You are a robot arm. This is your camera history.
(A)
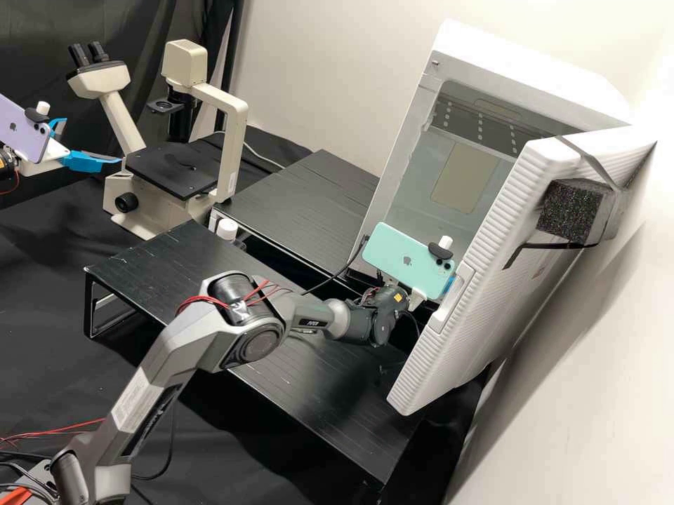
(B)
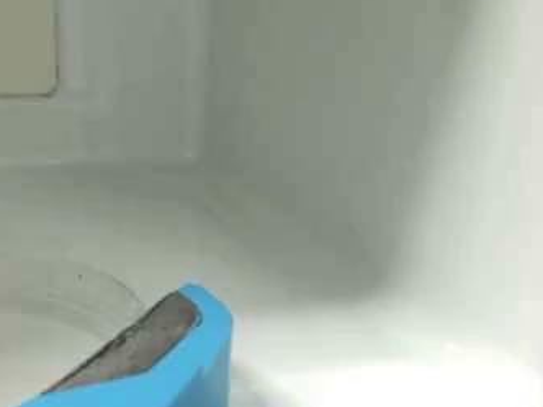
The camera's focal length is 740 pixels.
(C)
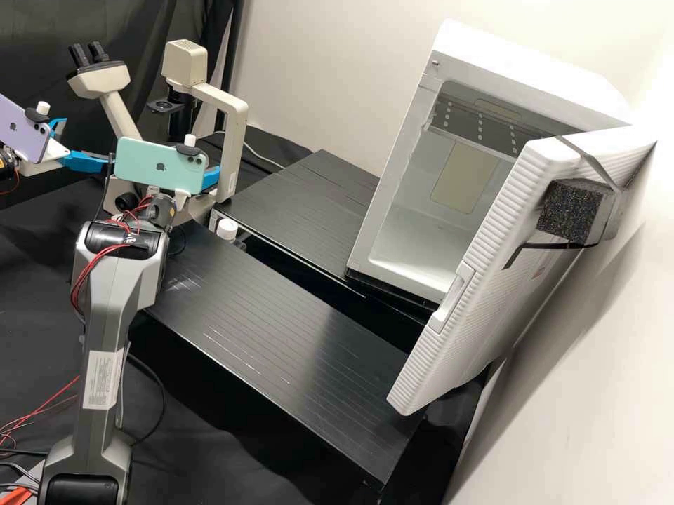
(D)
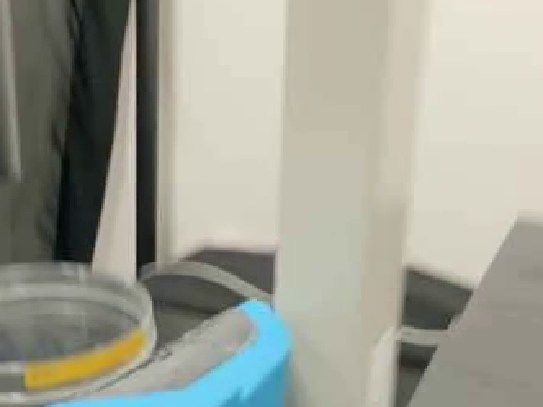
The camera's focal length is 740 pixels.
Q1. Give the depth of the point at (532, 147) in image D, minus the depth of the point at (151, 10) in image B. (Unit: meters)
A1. 0.538

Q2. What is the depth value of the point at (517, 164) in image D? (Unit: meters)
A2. 0.932

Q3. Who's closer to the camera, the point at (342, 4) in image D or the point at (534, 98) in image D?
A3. point at (342, 4) in image D

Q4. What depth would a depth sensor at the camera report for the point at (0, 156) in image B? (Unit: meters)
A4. 0.375

